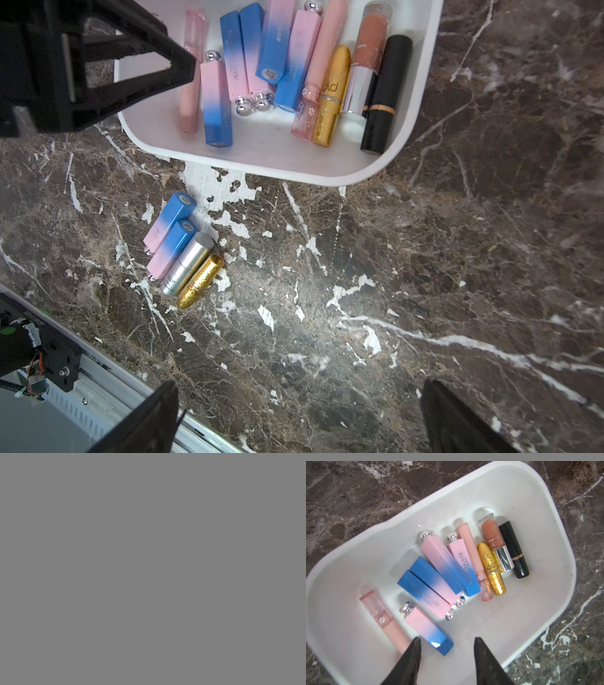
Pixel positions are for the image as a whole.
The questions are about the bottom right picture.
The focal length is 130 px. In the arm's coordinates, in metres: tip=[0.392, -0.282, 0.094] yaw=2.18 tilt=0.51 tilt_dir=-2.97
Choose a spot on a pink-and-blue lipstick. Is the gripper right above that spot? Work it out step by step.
Pink-and-blue lipstick: pixel (425, 627)
Spot straight below the gripper: (436, 614)
Error right in the picture ≈ -0.013 m
Error up in the picture ≈ -0.014 m
Picture right, in the arm's axes = (cos(yaw), sin(yaw)) = (cos(2.18), sin(2.18)) = (-0.572, 0.820)
Picture up, in the arm's axes = (-sin(yaw), cos(yaw)) = (-0.820, -0.572)
Move = error right · picture right + error up · picture up = -0.013 · (-0.572, 0.820) + (-0.014) · (-0.820, -0.572) = (0.019, -0.003) m
New position = tip + move = (0.392, -0.282) + (0.019, -0.003) = (0.411, -0.285) m
Length of the move = √(0.019² + (-0.003)²) = 0.019 m
Lined up (within 0.02 m)? 0.019 < 0.02, so yes
